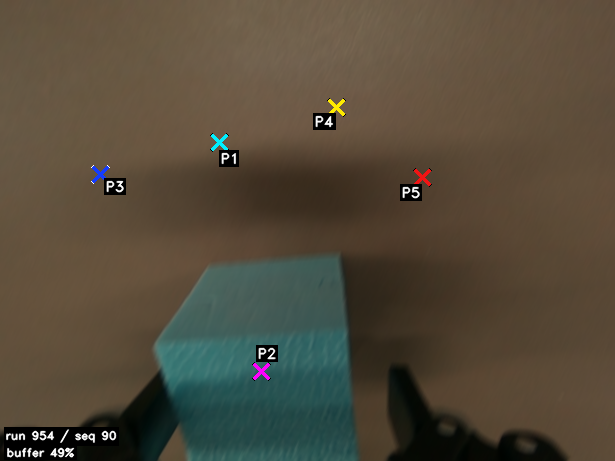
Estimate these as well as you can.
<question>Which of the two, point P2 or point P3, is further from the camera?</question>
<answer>I'd go with point P3.</answer>
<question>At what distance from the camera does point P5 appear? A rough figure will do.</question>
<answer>I'd say 0.15 metres.</answer>
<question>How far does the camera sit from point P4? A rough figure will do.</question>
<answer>0.14 metres from the camera.</answer>
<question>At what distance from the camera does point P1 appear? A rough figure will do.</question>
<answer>0.14 metres or so.</answer>
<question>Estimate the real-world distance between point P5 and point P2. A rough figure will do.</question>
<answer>Straight line: 0.09 metres.</answer>
